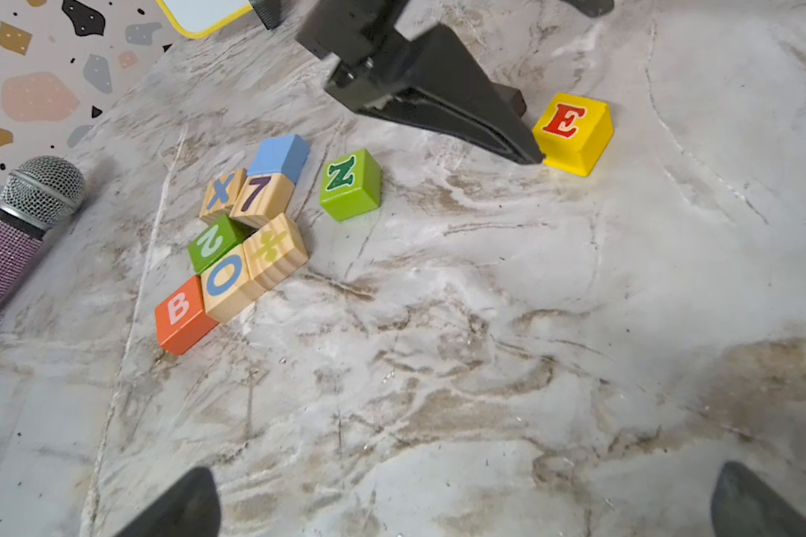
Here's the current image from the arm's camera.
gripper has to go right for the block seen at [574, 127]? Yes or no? yes
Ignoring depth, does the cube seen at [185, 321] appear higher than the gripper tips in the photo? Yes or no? yes
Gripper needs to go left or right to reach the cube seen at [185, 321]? left
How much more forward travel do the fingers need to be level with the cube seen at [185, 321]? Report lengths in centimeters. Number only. 15.4
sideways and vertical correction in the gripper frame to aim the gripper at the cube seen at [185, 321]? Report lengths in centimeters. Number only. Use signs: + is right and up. [-15.5, -8.7]
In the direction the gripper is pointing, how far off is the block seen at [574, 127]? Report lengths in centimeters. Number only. 16.1
